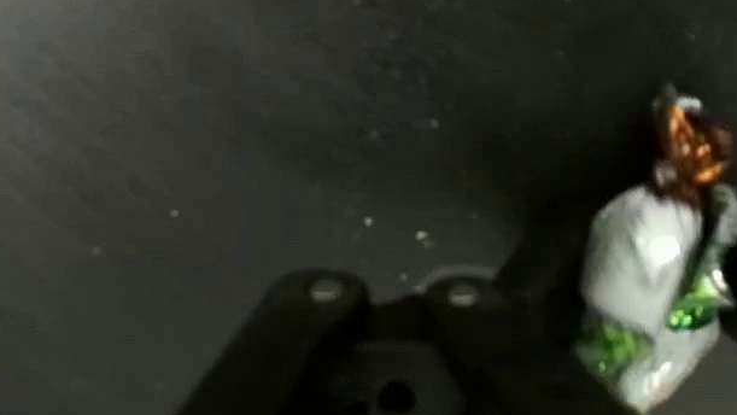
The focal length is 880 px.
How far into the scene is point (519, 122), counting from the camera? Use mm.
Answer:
Approx. 154 mm
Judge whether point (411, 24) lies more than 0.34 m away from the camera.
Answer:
No
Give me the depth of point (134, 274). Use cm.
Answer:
Approx. 17.7 cm
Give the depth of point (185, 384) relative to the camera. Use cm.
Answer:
Approx. 19.1 cm
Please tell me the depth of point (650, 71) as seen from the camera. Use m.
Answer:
Approx. 0.147 m
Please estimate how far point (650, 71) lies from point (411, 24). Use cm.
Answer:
Approx. 4.2 cm
